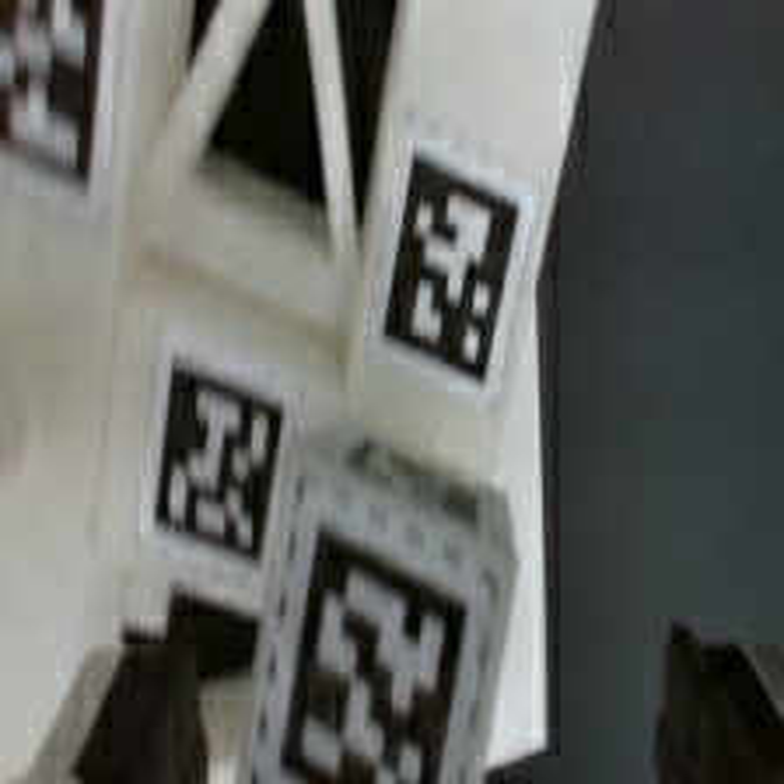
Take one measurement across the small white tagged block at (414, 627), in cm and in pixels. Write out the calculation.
Physical size ~ 3.3 cm
Endpoints: (268, 603), (503, 642)
Size in pixels = sqrt((503 - 268)**2 + (642 - 603)**2) = 238 px
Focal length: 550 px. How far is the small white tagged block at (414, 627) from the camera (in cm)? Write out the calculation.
Distance = focal length * physical size / size in pixels = 550 * 3.3 / 238 = 7.6 cm
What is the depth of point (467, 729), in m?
0.078
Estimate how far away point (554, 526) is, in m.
0.222
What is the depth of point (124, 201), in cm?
9.9
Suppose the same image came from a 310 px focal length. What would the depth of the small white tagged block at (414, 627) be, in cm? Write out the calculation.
Distance = focal length * physical size / size in pixels = 310 * 3.3 / 238 = 4.3 cm
